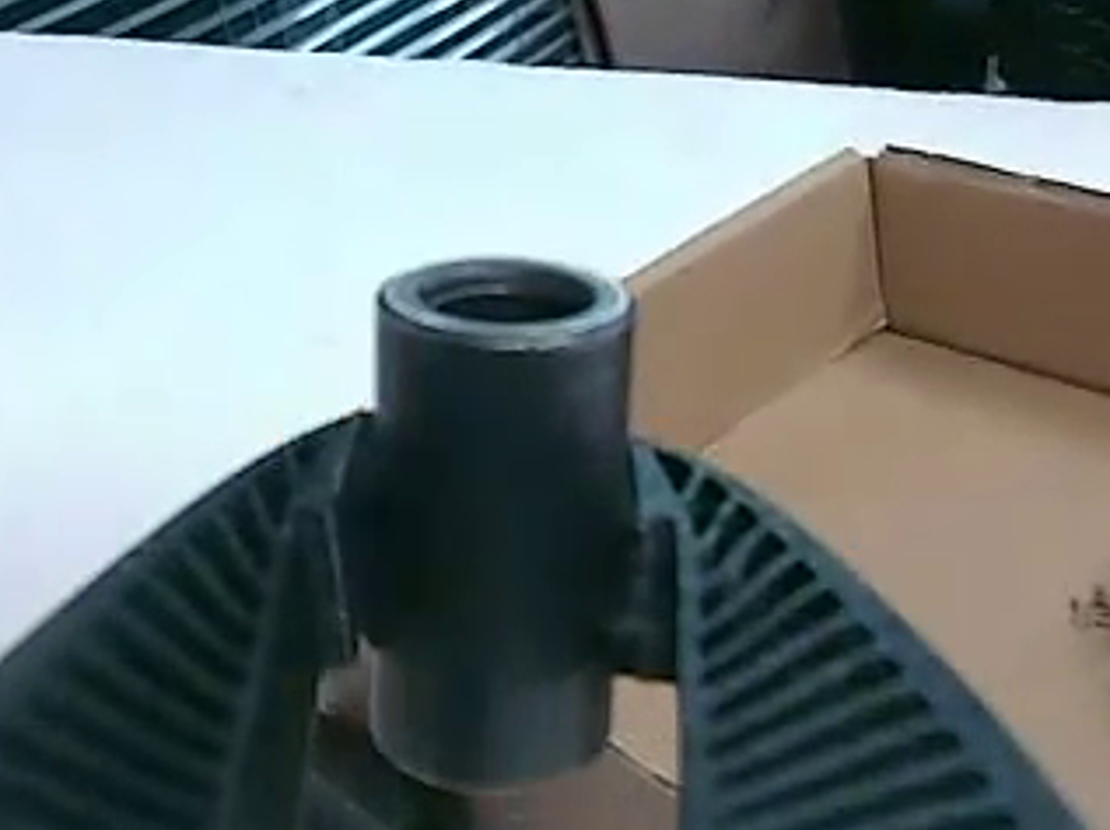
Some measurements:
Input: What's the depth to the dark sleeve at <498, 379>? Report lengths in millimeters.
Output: 107 millimeters
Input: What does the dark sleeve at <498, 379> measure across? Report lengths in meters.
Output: 0.021 meters
